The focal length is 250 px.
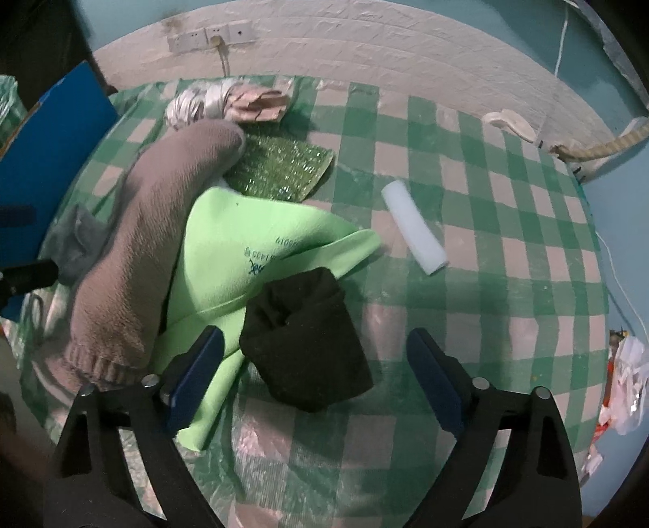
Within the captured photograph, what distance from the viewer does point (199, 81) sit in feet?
0.679

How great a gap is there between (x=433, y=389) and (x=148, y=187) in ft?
0.538

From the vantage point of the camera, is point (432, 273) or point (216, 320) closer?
point (216, 320)

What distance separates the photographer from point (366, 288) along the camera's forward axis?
15.7 cm

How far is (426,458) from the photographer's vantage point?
0.108 m

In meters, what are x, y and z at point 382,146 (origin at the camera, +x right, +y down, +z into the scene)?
(0.059, -0.100, 0.193)

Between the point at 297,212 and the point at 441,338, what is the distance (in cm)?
11.9

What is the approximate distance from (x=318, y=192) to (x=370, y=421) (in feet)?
0.518

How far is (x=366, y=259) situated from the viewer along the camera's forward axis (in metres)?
0.164

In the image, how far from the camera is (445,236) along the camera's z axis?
0.553ft

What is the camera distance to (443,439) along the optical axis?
0.371 ft

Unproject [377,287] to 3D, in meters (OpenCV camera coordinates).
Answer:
(0.041, 0.016, 0.157)

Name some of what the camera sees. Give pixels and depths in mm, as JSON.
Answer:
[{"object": "black cloth", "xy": [307, 341], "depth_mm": 100}]

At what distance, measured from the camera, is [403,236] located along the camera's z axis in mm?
167

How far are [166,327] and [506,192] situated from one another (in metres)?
0.288

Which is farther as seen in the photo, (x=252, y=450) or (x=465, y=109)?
(x=465, y=109)

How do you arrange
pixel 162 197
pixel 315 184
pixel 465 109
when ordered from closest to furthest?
pixel 162 197 → pixel 315 184 → pixel 465 109

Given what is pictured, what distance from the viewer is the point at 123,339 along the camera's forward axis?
8.4 cm
